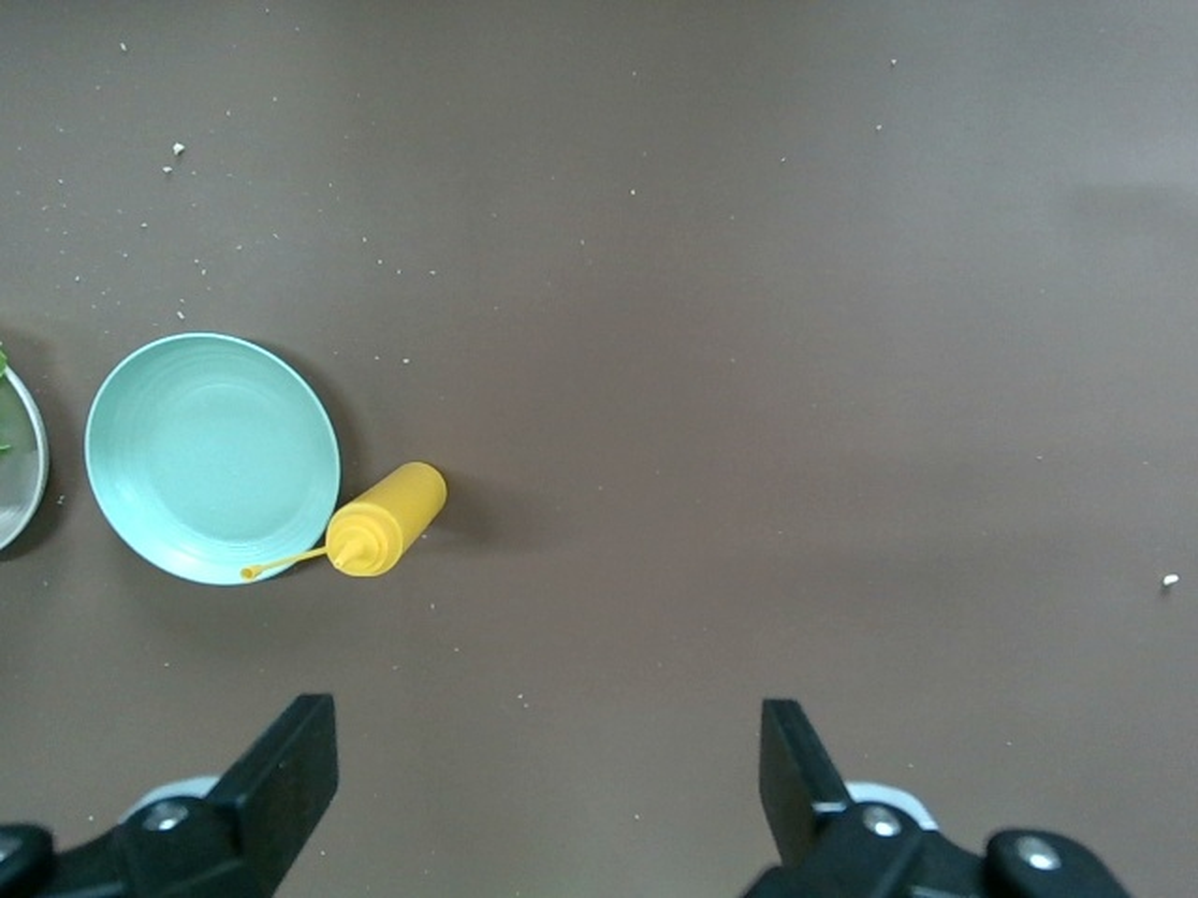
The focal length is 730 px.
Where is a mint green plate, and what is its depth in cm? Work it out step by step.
Pixel: (210, 444)
Edges: (153, 342), (265, 560)
Size in pixels = √((265 - 153)² + (560 - 342)²) = 245 px
True size ≈ 18.7 cm
Distance = focal length × true size / size in pixels = 730 × 18.7 / 245 = 55.7 cm
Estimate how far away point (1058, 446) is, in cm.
57.1
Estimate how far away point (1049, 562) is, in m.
0.588
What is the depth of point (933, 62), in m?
0.522
